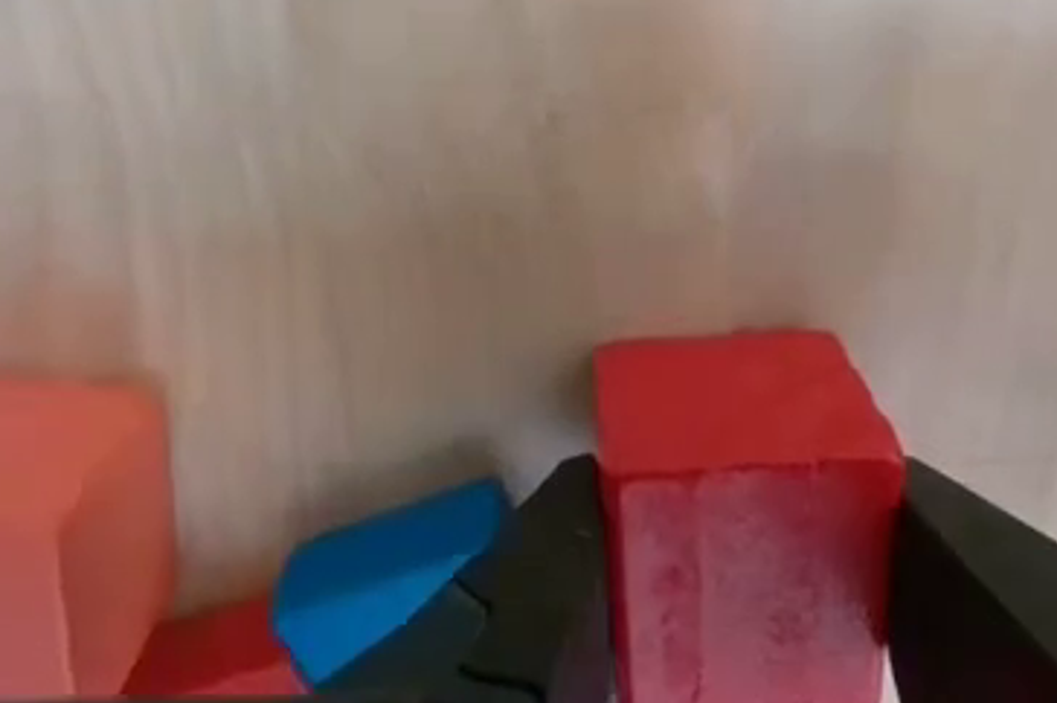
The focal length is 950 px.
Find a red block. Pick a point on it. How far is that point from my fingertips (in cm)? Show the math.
Where the fingertips would meet: at (734, 500), depth ≈ 10.9 cm
Red block: at (750, 460), depth ≈ 9.0 cm
Ahead = object depth − fingertip depth = 9.0 − 10.9 = -1.9 cm
Right of the fingertips ≈ 0.0 cm
Down from the fingertips ≈ -0.7 cm
Straight-line distance = √(ahead² + right² + down²) = √((-1.9)² + 0.0² + (-0.7)²) = 2.0 cm
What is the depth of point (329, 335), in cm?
11.0
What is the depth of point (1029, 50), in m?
0.11
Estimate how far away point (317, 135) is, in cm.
10.1
